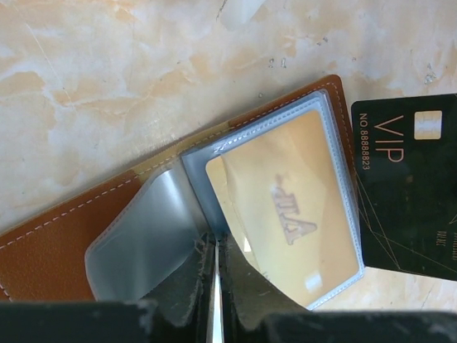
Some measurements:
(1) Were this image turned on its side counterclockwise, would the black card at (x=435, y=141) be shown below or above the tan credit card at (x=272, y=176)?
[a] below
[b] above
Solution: [b] above
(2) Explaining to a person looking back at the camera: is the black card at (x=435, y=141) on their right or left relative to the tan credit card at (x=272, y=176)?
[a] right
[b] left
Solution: [b] left
